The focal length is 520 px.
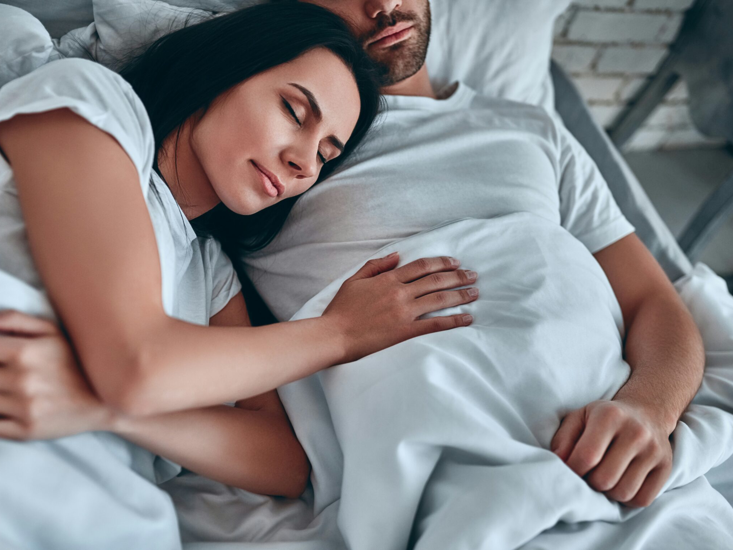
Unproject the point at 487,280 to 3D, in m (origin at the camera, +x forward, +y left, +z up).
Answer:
(0.86, -0.20, -0.01)

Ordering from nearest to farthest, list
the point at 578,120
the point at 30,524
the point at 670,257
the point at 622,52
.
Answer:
1. the point at 30,524
2. the point at 670,257
3. the point at 578,120
4. the point at 622,52

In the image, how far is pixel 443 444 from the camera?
0.64 m

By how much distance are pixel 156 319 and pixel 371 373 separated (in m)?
0.29

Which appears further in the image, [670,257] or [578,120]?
[578,120]

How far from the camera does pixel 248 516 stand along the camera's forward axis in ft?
2.42

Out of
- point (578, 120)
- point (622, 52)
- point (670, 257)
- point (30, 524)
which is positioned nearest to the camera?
point (30, 524)

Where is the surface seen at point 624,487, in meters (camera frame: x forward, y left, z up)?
(0.69, -0.33, -0.27)

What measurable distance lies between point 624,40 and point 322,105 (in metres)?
1.51

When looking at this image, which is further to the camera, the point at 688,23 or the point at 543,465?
the point at 688,23

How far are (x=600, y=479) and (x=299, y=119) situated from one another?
2.12ft

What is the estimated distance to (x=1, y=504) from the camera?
1.60 feet

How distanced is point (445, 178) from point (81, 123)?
0.65 m

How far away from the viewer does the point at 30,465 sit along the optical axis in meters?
0.51

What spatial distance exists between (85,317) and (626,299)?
979 millimetres

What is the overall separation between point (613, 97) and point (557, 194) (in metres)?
1.15

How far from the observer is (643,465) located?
2.31 feet

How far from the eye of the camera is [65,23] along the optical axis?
38.1 inches

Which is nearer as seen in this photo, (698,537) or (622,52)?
(698,537)

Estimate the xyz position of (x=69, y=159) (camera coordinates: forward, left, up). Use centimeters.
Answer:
(57, 34, 13)

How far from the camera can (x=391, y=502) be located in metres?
0.61

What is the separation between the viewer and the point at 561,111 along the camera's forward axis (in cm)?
160

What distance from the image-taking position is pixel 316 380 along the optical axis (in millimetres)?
814
